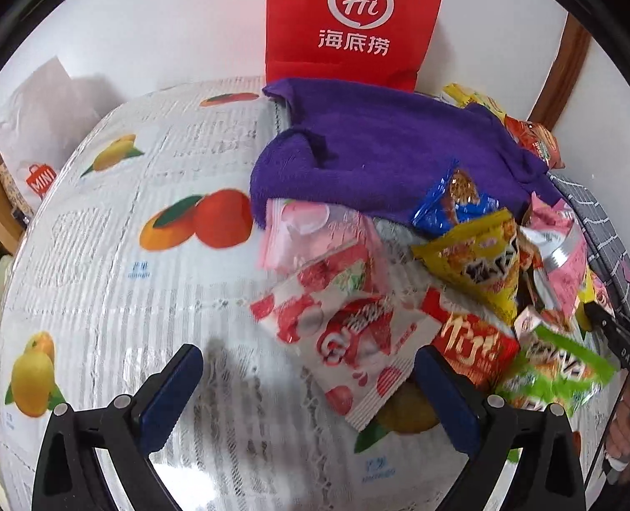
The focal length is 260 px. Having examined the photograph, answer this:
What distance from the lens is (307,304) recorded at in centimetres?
11.6

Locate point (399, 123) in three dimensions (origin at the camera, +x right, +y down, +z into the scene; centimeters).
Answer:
(10.2, -16.2, 27.2)

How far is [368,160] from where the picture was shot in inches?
8.36

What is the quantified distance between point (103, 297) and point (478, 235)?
223mm

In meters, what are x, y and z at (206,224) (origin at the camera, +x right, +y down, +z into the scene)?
(-0.070, -0.021, 0.157)

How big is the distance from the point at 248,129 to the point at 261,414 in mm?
245

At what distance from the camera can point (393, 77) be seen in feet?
0.978

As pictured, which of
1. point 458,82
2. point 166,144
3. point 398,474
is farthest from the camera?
point 458,82

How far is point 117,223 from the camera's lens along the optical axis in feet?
0.499

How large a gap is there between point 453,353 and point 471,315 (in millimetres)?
27

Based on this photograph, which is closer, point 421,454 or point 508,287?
point 421,454

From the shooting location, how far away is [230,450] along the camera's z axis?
0.085m

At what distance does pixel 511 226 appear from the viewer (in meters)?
0.101

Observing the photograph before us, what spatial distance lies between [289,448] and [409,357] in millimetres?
69

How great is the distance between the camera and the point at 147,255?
139 millimetres

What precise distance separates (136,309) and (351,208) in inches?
5.59

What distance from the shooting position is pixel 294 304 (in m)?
0.117

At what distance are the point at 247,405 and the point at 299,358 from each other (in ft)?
0.111

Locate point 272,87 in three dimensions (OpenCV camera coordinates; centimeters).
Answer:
(-4.5, -18.7, 23.7)

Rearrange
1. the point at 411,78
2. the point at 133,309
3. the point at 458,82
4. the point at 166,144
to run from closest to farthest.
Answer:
1. the point at 133,309
2. the point at 166,144
3. the point at 411,78
4. the point at 458,82

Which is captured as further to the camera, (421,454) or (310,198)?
(310,198)

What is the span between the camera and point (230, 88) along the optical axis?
318 mm

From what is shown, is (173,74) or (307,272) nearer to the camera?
(307,272)
